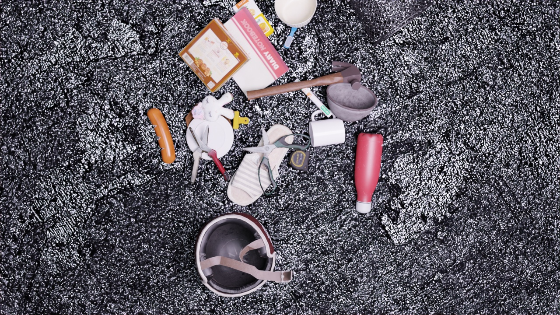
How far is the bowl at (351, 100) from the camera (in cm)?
114.8
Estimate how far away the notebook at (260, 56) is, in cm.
113.1
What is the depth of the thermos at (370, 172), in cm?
119.4
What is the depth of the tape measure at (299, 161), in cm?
119.4
